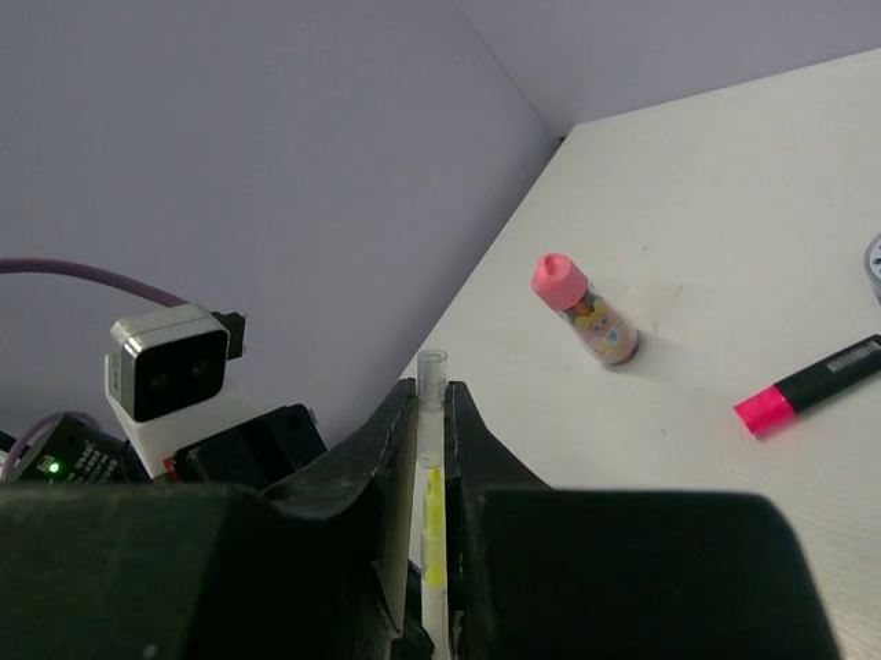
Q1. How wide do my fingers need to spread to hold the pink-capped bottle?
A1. 1.4 inches

